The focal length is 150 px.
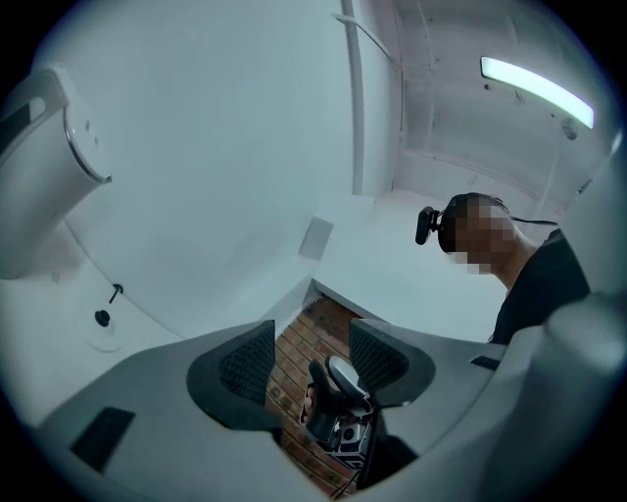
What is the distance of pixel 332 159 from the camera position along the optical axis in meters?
0.739

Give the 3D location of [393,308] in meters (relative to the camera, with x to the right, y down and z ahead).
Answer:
(0.347, 0.252, 0.567)

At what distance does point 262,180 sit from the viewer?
0.502 m

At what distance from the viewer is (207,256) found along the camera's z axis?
44.8cm

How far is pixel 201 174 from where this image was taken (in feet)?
1.121

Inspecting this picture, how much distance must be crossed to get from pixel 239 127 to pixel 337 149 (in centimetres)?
55.6

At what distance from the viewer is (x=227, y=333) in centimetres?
6.6

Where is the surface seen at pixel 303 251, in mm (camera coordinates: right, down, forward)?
(-50, 9, 800)

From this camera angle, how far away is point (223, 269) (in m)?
0.513

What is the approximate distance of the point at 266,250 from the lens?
0.644 m

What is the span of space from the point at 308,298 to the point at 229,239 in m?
0.497

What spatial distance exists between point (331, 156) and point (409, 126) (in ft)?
4.462

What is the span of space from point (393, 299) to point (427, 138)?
68.62 inches

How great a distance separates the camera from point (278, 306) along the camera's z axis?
615 mm

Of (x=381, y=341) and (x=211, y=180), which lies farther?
(x=211, y=180)

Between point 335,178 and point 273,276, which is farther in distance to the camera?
point 335,178

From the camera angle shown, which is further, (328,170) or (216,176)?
(328,170)

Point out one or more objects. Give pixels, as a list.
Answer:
- kettle [38, 177]
